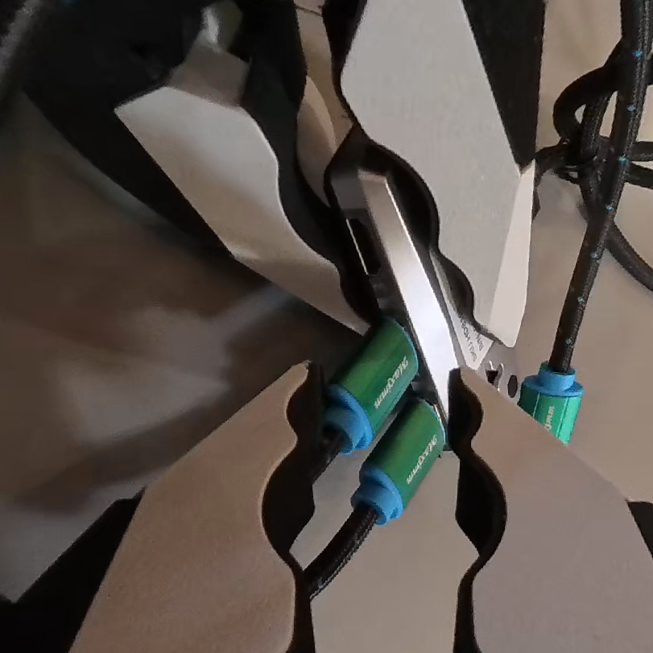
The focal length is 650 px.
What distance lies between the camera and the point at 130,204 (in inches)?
6.45

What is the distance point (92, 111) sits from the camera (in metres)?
0.138

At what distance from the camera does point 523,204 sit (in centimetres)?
13.8

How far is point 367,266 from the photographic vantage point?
15.8cm

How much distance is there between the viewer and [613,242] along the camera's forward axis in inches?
10.40

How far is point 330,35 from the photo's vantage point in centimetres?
12.7

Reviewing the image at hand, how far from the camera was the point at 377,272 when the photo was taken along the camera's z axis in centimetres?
15.6

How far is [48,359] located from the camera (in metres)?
0.147

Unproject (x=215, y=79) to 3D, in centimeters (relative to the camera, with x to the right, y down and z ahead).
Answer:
(-2.0, -4.5, 13.5)

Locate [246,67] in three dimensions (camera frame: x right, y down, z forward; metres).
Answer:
(-0.015, -0.049, 0.139)

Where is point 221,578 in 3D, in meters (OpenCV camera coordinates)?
(-0.013, 0.032, 0.079)

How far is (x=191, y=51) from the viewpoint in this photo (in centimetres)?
13.7
